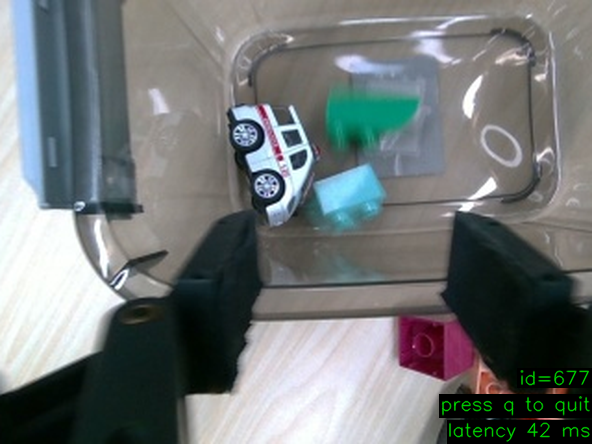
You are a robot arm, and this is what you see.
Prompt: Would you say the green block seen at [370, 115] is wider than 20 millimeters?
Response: yes

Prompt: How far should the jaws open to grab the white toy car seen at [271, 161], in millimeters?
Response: Probably around 38 millimeters.

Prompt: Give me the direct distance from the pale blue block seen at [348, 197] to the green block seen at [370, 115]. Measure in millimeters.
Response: 49 millimeters or so.

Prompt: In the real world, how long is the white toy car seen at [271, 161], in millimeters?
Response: 58 millimeters or so.

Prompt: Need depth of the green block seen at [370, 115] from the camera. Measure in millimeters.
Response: Depth: 230 millimeters.

